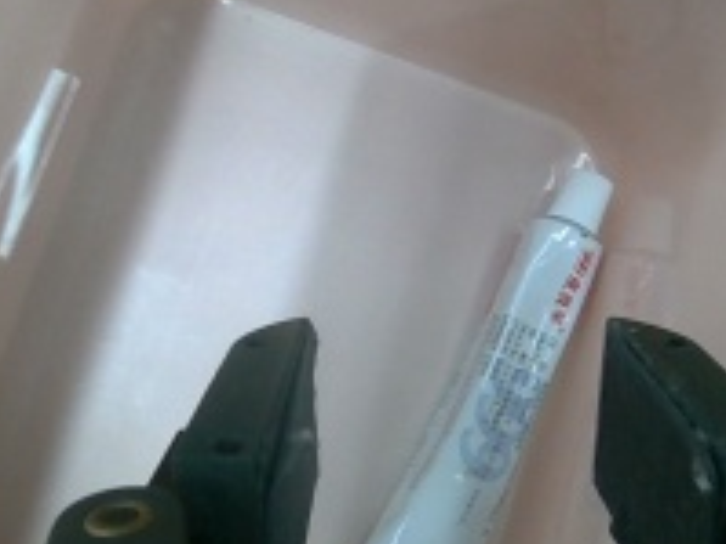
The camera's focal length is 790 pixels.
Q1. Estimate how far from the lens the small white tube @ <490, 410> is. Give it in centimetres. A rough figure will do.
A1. I'd say 21 centimetres.

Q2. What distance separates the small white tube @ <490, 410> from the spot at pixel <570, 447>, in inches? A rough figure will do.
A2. My estimate is 1 inch.

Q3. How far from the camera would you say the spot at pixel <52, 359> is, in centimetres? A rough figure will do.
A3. Roughly 21 centimetres from the viewpoint.

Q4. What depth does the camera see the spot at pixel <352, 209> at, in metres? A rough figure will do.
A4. 0.23 metres.

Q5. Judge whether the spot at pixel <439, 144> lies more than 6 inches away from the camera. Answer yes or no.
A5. yes

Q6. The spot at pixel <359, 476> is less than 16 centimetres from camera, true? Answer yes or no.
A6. no

